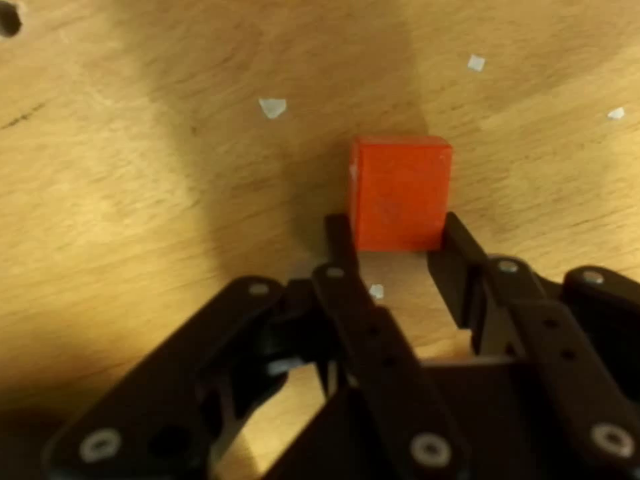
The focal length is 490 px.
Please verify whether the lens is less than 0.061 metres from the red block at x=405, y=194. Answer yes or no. no
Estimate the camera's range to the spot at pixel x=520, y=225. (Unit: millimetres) Measured from the camera, the spot at pixel x=520, y=225 is 169 millimetres away.
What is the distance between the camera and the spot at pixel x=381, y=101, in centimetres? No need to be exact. Looking through the camera, the spot at pixel x=381, y=101 is about 16 centimetres away.
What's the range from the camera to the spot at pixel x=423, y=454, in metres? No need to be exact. The z-distance from the camera to the spot at pixel x=423, y=454 is 0.07 metres.
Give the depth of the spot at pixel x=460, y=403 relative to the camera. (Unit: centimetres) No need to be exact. The spot at pixel x=460, y=403 is at a depth of 8 centimetres.
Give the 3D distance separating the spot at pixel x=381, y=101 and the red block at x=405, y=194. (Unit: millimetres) The spot at pixel x=381, y=101 and the red block at x=405, y=194 sit about 32 millimetres from each other.
